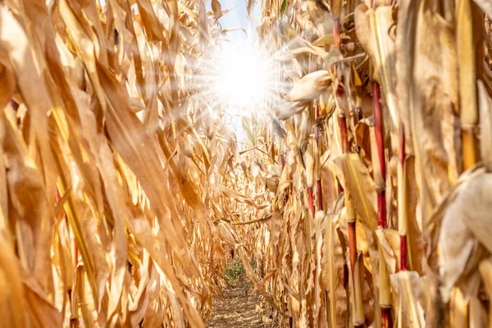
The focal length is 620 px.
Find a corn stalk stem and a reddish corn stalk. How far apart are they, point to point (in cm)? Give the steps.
Corn stalk stem: pixel (403, 201), depth ≈ 146.5 cm
Reddish corn stalk: pixel (381, 200), depth ≈ 162.1 cm
Offset in the image plane ≈ 1.8 cm
Depth offset = 162.1 - 146.5 = 15.6 cm
Total distance = sqrt(offset in the image plane^2 + depth offset^2) = sqrt(1.8^2 + 15.6^2) = 15.7 cm
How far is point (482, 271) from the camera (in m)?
1.20
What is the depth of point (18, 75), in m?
1.07
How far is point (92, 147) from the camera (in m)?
1.27
